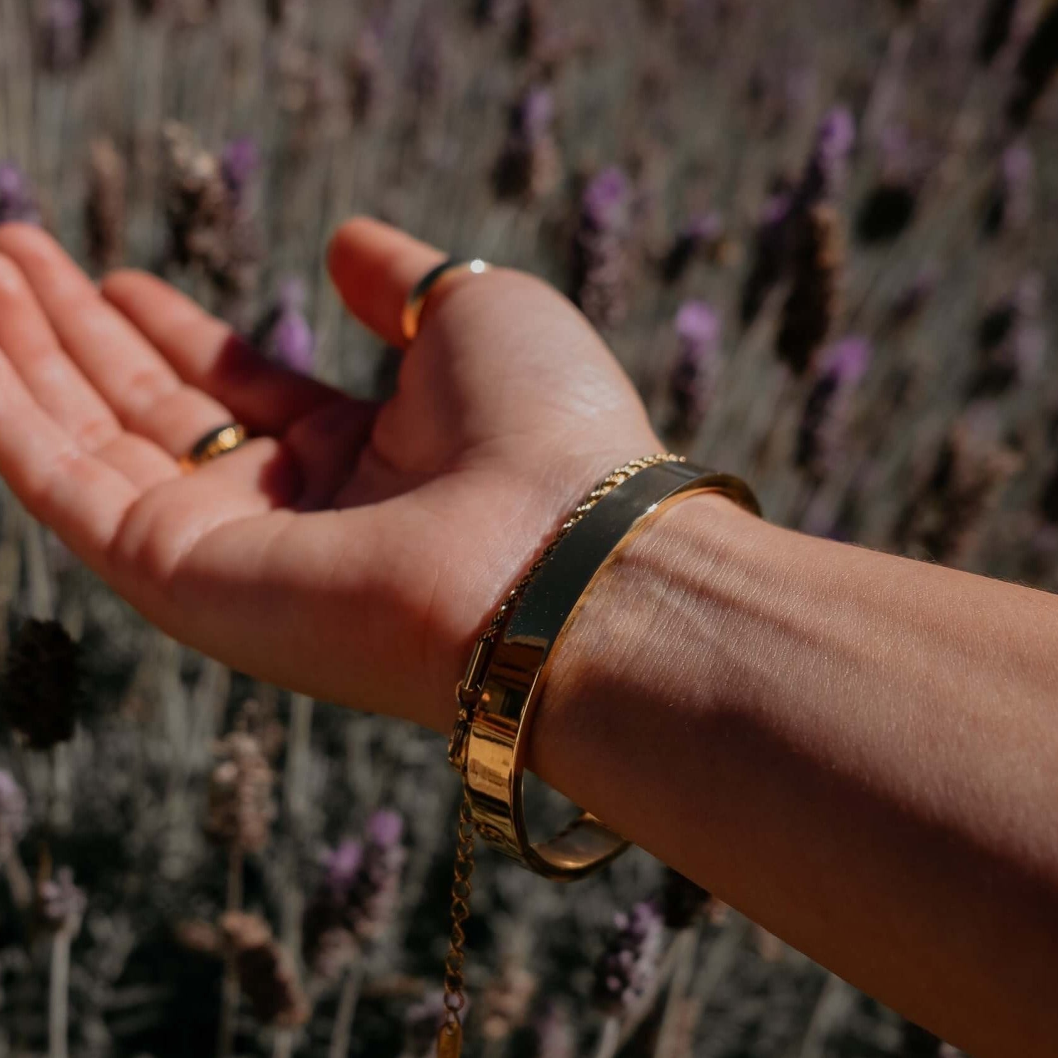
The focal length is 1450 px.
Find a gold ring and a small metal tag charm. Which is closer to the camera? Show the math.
Gold ring: at (428, 287), depth ≈ 28.7 cm
Small metal tag charm: at (448, 1055), depth ≈ 21.4 cm
Compare the depths: 21.4 < 28.7
Closer to the camera: small metal tag charm
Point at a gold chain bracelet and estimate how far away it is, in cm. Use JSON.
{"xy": [518, 689], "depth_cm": 21.7}
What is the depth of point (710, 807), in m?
0.201
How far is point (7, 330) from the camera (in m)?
0.289
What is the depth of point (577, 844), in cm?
23.3
